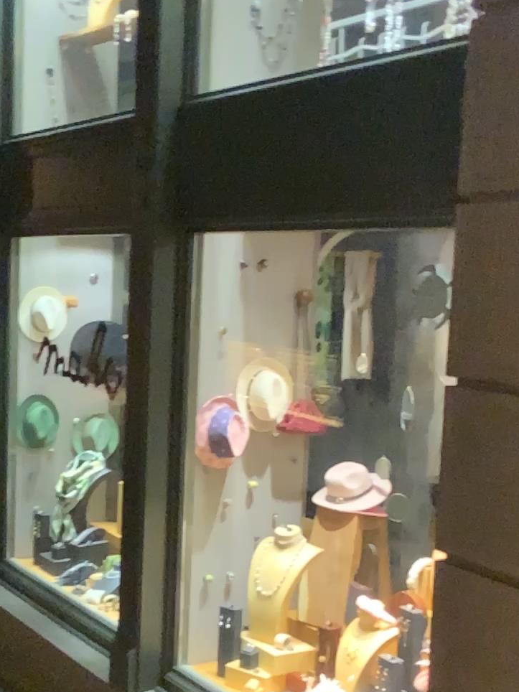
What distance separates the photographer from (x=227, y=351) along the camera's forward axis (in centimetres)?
479

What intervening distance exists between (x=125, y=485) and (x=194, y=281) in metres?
0.88

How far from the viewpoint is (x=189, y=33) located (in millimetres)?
4501

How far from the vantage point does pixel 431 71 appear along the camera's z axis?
11.0ft

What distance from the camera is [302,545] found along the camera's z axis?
4713 mm

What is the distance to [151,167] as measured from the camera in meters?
4.47

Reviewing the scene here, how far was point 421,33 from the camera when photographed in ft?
12.6

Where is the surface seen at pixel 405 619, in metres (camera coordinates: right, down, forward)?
(0.56, 1.06, 4.42)

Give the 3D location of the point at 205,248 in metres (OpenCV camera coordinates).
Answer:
(-0.22, -0.40, 4.68)

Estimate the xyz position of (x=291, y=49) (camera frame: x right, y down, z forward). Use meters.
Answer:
(0.13, -1.23, 4.83)

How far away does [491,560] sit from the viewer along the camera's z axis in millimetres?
2900

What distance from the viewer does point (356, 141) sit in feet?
11.9

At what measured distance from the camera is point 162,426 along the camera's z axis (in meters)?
4.61
